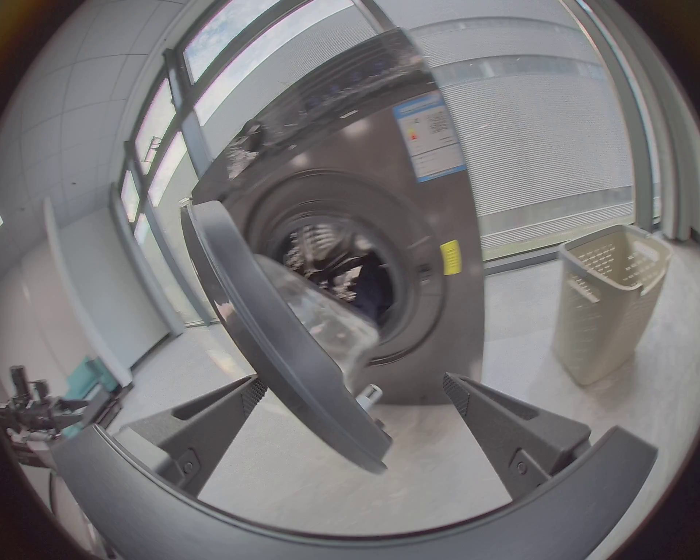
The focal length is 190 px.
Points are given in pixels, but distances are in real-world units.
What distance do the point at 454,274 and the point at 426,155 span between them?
0.603ft

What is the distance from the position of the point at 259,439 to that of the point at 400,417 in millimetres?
552

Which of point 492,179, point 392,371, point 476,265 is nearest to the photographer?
point 476,265

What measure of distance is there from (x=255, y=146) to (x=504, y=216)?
1.113m

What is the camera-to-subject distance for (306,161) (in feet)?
0.876

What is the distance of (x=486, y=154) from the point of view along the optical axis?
2.245ft

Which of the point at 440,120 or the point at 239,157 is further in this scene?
the point at 239,157

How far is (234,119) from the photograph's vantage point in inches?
33.49

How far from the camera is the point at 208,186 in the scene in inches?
13.44

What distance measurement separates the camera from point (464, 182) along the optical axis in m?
0.216

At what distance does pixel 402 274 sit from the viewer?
1.041 ft

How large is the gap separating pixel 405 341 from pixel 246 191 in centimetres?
45.0

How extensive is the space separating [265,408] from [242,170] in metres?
0.899

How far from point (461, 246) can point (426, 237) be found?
0.180 ft

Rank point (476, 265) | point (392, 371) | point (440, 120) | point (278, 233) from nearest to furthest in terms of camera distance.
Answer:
point (440, 120), point (476, 265), point (278, 233), point (392, 371)

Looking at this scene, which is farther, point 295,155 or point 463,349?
point 463,349

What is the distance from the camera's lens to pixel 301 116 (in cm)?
22.5

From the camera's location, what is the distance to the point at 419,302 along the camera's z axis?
0.333 m

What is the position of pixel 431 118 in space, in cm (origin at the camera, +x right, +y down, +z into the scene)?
(10.5, -21.0, 18.8)

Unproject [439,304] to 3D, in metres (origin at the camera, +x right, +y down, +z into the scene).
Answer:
(0.157, 0.044, 0.320)

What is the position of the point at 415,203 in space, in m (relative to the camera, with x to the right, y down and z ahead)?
(0.093, -0.110, 0.253)

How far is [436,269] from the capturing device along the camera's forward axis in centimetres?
29.2

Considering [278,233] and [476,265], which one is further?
[278,233]
